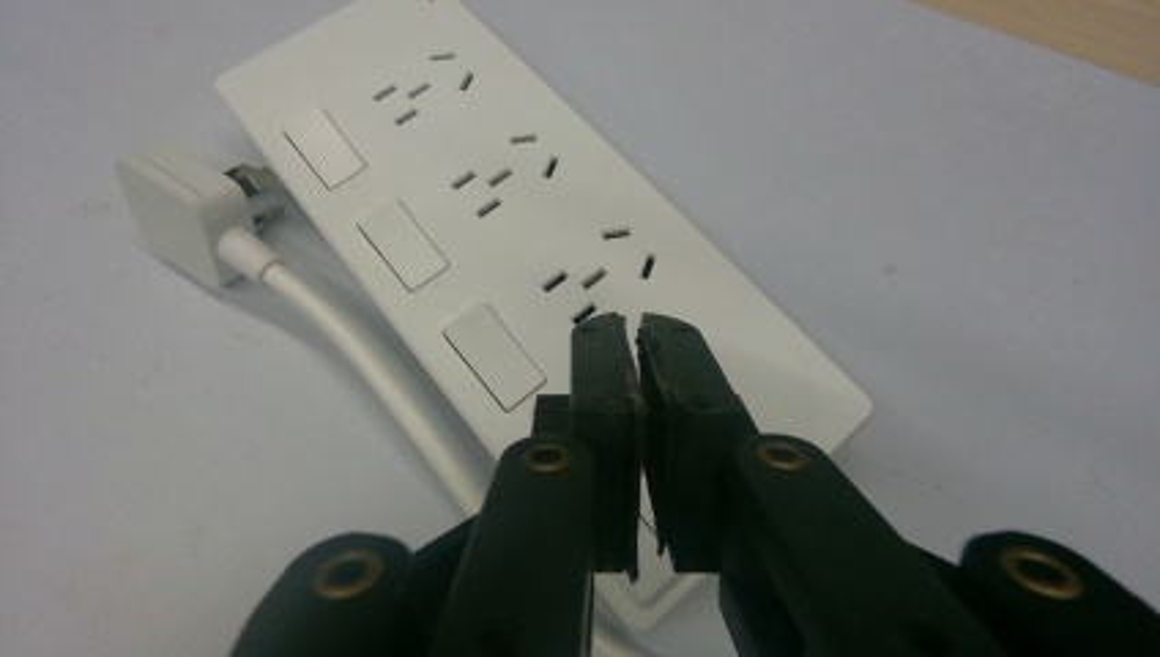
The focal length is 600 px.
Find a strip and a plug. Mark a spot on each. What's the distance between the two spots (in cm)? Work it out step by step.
Strip: pixel (548, 217), depth ~ 17.4 cm
Plug: pixel (184, 212), depth ~ 16.6 cm
Gap in the image plane ~ 10.2 cm
Depth gap = 17.4 - 16.6 = 0.8 cm
Straight-line distance = sqrt(gap in the image plane**2 + depth gap**2) = sqrt(10.2**2 + 0.8**2) = 10.2 cm
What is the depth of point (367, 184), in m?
0.18
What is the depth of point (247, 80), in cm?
19.4
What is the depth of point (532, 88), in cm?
19.1
